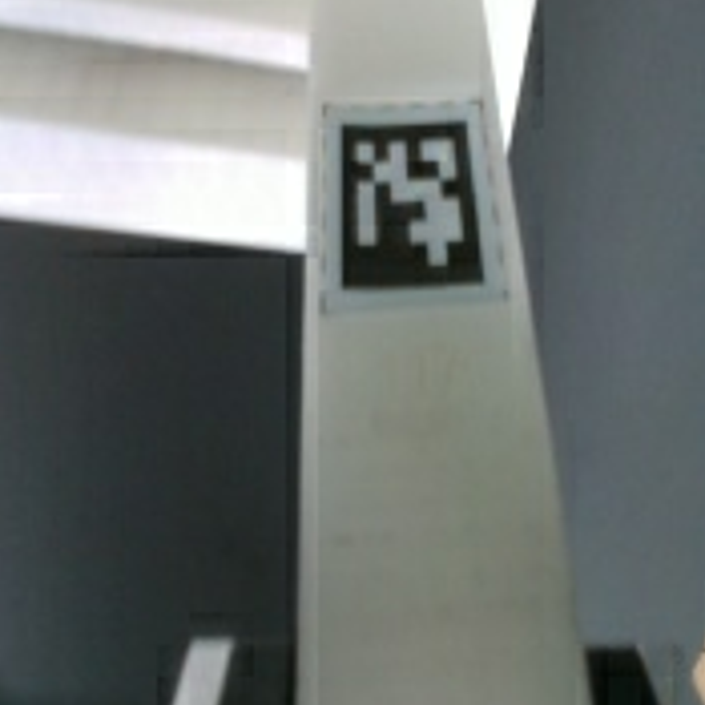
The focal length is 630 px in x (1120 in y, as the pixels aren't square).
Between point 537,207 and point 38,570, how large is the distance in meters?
0.248

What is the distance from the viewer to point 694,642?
0.354 m

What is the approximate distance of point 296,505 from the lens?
0.299m

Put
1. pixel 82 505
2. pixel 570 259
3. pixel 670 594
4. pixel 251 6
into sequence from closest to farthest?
pixel 251 6 < pixel 570 259 < pixel 82 505 < pixel 670 594

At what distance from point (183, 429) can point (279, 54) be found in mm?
129

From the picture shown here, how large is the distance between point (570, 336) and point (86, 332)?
0.195 meters

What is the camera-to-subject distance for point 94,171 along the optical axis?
0.194 meters

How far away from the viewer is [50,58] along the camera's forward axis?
20.2cm

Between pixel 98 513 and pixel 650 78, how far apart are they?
0.253m

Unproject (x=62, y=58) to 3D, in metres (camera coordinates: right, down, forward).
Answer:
(-0.089, -0.051, 0.202)

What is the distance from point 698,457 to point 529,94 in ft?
0.487

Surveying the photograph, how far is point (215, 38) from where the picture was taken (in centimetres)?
17.9

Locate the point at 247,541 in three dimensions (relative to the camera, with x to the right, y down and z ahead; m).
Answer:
(-0.050, 0.051, 0.309)

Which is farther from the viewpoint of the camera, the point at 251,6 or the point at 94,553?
the point at 94,553

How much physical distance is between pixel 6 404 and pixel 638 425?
272mm

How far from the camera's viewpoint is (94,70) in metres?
0.201

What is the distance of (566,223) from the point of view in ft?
0.788

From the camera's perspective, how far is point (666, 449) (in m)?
0.291

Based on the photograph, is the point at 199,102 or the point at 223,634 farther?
the point at 223,634

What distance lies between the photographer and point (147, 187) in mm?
196

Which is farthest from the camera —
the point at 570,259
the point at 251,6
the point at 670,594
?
the point at 670,594

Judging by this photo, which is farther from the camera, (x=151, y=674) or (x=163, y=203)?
(x=151, y=674)

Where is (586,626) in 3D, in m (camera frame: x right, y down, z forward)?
(0.128, 0.085, 0.344)
